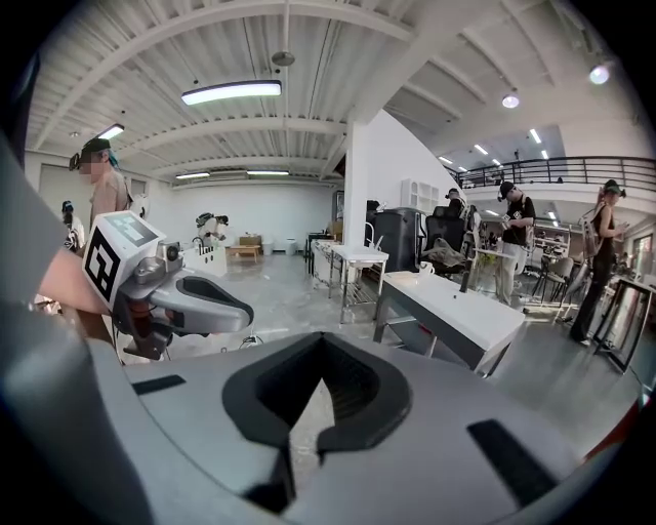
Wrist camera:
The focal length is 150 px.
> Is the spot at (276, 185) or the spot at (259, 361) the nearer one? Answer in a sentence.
In the depth comparison of the spot at (276, 185) and the spot at (259, 361), the closer one is the spot at (259, 361).
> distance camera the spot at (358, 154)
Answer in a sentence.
From the lens, the spot at (358, 154) is about 1.96 meters away.
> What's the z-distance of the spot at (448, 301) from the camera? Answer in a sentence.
Looking through the camera, the spot at (448, 301) is about 0.63 meters away.
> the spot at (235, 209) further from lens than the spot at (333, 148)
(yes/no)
yes
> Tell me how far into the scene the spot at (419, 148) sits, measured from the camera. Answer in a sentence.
The distance from the camera to the spot at (419, 148) is 3.03 meters.
